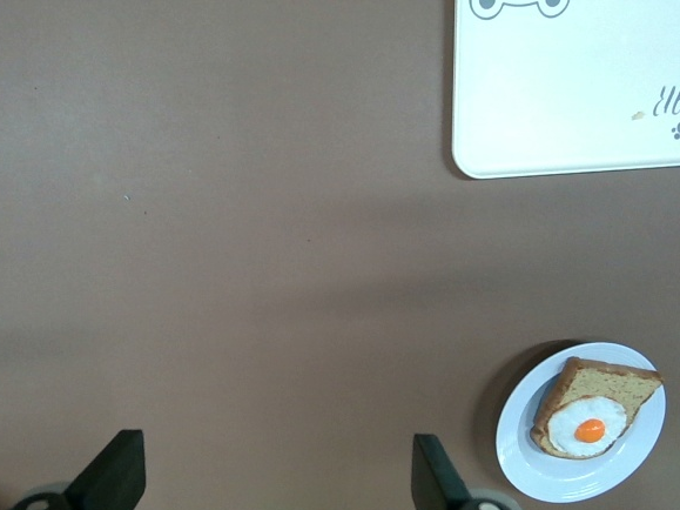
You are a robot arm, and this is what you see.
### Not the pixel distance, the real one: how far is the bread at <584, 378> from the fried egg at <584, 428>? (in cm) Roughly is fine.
I get 7 centimetres.

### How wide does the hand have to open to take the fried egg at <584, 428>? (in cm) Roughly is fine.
About 10 centimetres.

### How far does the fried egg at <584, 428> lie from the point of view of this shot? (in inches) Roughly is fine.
Estimated at 21 inches.

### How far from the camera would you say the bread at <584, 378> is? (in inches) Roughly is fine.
Somewhere near 20 inches.

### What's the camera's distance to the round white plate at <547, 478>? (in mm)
About 574 millimetres from the camera.

